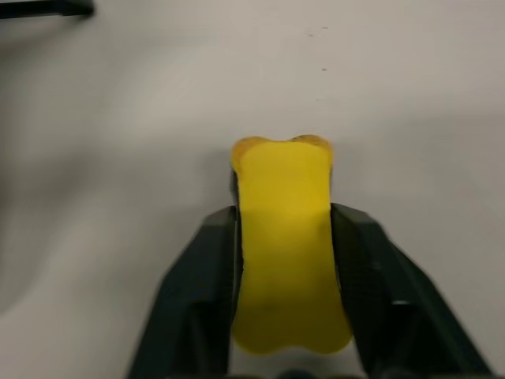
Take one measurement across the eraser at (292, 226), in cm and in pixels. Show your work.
Actual size ≈ 6.2 cm
Edges: (292, 140), (292, 346)
Size in the image = 346 - 140 = 206 px
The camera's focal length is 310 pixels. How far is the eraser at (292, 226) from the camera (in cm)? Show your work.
Distance = focal length · actual size / size in the image = 310 · 6.2 / 206 = 9.3 cm
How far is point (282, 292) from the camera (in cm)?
8.8
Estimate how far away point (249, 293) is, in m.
0.09
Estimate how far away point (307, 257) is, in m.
0.09
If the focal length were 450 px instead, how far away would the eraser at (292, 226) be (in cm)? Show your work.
Distance = focal length · actual size / size in the image = 450 · 6.2 / 206 = 13.5 cm
